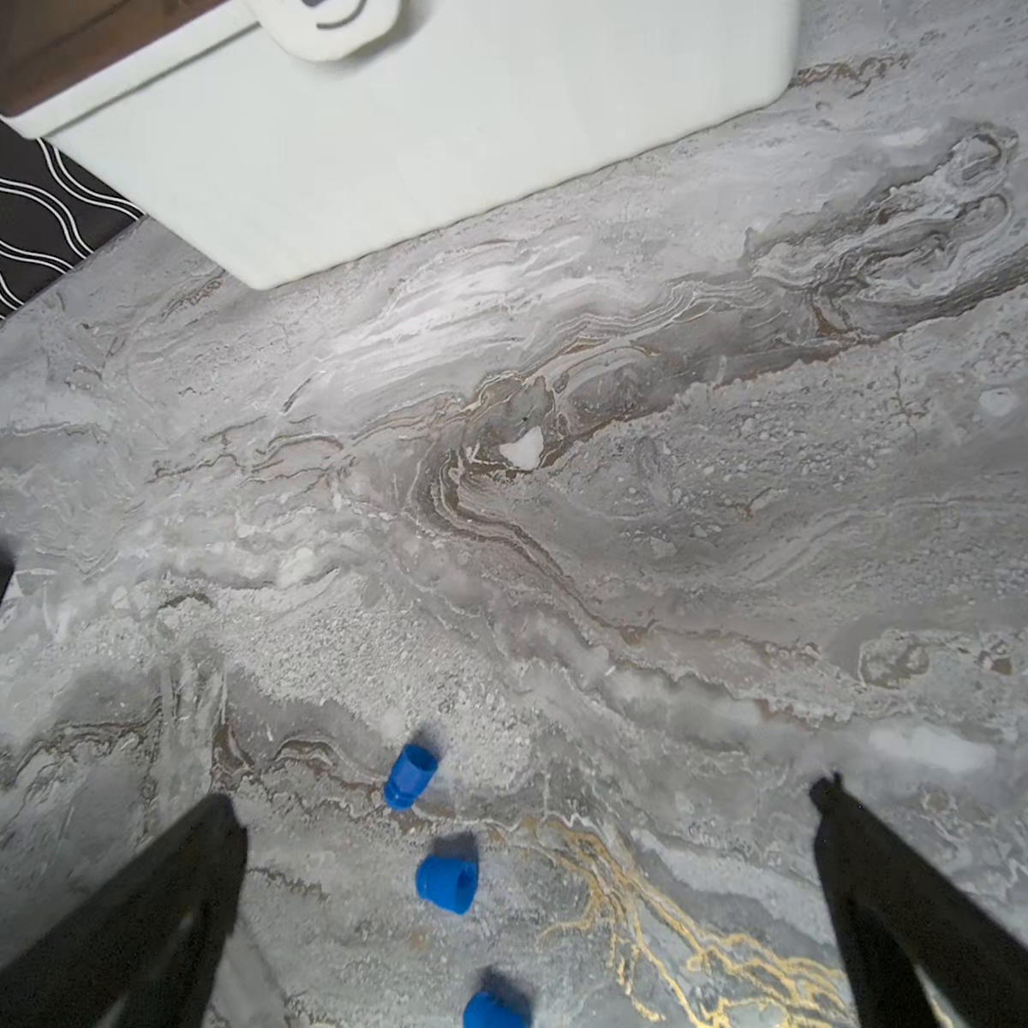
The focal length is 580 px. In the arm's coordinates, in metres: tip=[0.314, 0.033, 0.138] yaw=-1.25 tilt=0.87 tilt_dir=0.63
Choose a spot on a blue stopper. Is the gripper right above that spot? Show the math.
Blue stopper: pixel (416, 765)
Going straight down, the gripper lands at: (659, 778)
Gap right in the image: about -0.093 m
Gap up in the image: about 0.002 m
Image right, in the arm's axes = (cos(yaw), sin(yaw)) = (cos(-1.25), sin(-1.25)) = (0.315, -0.949)
Image up, in the arm's axes = (-sin(yaw), cos(yaw)) = (0.949, 0.315)
Move = gap right * image right + gap up * image up = -0.093 * (0.315, -0.949) + 0.002 * (0.949, 0.315) = (-0.027, 0.089) m
Goal = tip + move = (0.314, 0.033) + (-0.027, 0.089) = (0.287, 0.122) m
Length of the move = sqrt((-0.027)^2 + 0.089^2) = 0.093 m
Lined up (within 0.02 m)? 0.093 >= 0.02, so no
